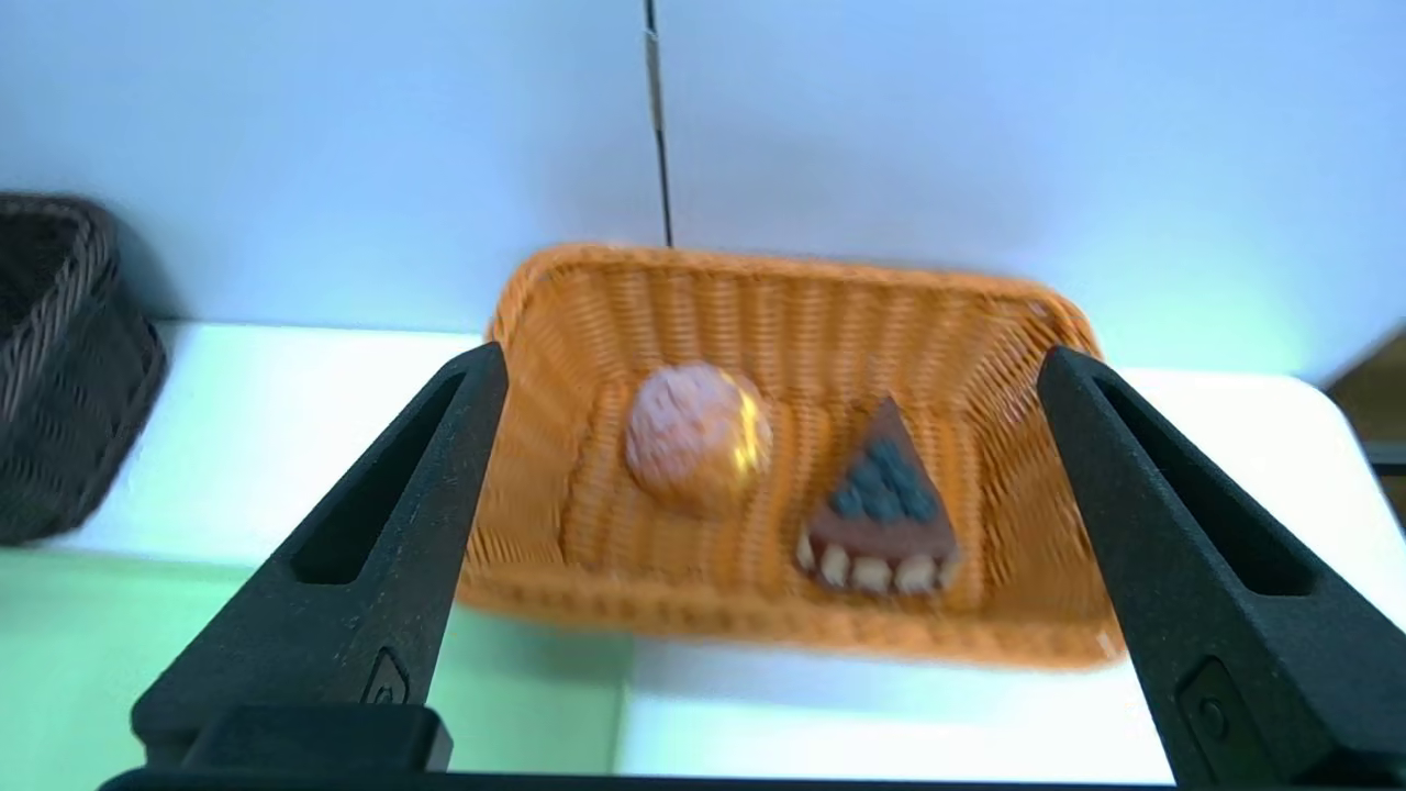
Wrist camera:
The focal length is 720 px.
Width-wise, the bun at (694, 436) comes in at 7.3 centimeters.
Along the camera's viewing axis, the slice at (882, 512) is 32.2 centimeters out.
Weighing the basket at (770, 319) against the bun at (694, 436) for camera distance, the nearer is the bun.
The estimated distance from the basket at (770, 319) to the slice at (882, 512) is 13.0 centimeters.
